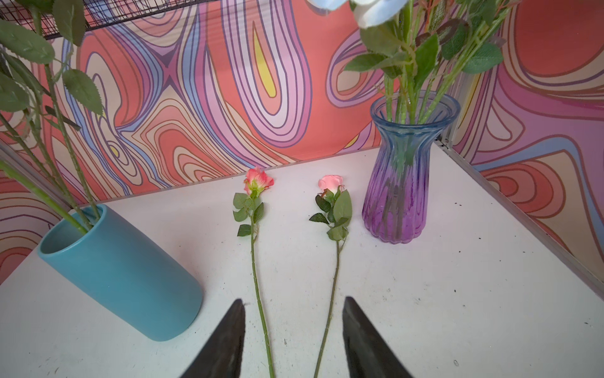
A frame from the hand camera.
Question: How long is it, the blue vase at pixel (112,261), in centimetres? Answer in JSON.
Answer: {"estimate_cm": 22.0}

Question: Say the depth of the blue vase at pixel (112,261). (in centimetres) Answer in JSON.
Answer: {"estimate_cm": 24.0}

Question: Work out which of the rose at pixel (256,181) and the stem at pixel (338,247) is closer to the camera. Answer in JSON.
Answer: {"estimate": "stem"}

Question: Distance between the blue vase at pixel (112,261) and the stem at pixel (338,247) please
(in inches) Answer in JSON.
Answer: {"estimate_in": 13.0}

